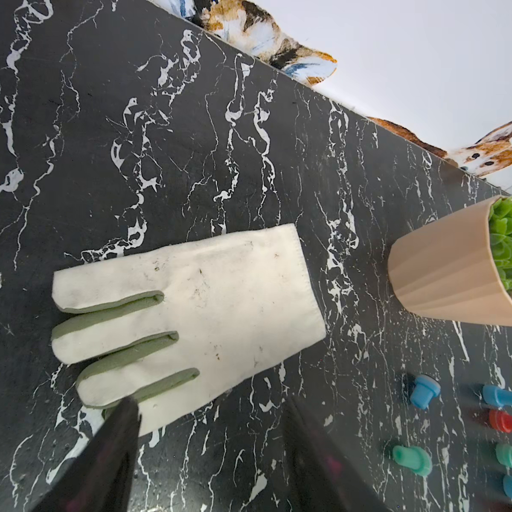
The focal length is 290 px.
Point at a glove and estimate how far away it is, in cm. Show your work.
Location: (198, 313)
Opposite edges: (63, 362), (315, 299)
Apparent size = √((315 − 63)² + (362 − 299)²) = 260 px
Actual size ≈ 25.4 cm
Depth = focal length × actual size ÷ apparent size = 290 × 25.4 ÷ 260 = 28.3 cm
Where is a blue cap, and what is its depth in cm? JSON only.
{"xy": [429, 388], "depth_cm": 35.4}
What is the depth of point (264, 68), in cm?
38.8
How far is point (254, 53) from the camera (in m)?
0.413
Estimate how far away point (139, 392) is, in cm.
22.4
